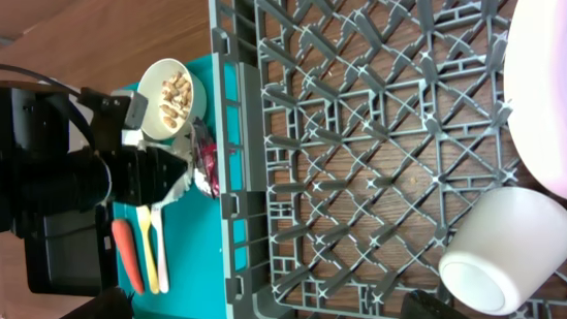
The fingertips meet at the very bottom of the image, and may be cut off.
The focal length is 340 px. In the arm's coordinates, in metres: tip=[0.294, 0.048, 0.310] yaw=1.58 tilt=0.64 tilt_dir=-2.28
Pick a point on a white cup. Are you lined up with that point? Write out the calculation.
White cup: pixel (506, 248)
Where the gripper would land, going straight down: (404, 211)
Error right in the image ≈ 0.080 m
Error up in the image ≈ -0.013 m
Image right, in the arm's axes = (cos(yaw), sin(yaw)) = (cos(1.58), sin(1.58)) = (-0.009, 1.000)
Image up, in the arm's axes = (-sin(yaw), cos(yaw)) = (-1.000, -0.009)
Move = error right × image right + error up × image up = 0.080 × (-0.009, 1.000) + (-0.013) × (-1.000, -0.009) = (0.012, 0.080) m
Target = tip + move = (0.294, 0.048) + (0.012, 0.080) = (0.306, 0.128) m
Distance to move = √(0.012² + 0.080²) = 0.081 m
Lined up (within 0.02 m)? 0.081 ≥ 0.02, so no
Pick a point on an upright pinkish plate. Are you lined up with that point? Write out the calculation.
Upright pinkish plate: pixel (558, 103)
Where the gripper would land, going straight down: (404, 211)
Error right in the image ≈ 0.115 m
Error up in the image ≈ 0.094 m
Image right, in the arm's axes = (cos(yaw), sin(yaw)) = (cos(1.58), sin(1.58)) = (-0.009, 1.000)
Image up, in the arm's axes = (-sin(yaw), cos(yaw)) = (-1.000, -0.009)
Move = error right × image right + error up × image up = 0.115 × (-0.009, 1.000) + 0.094 × (-1.000, -0.009) = (-0.095, 0.114) m
Target = tip + move = (0.294, 0.048) + (-0.095, 0.114) = (0.199, 0.162) m
Distance to move = √((-0.095)² + 0.114²) = 0.148 m
Lined up (within 0.02 m)? 0.148 ≥ 0.02, so no
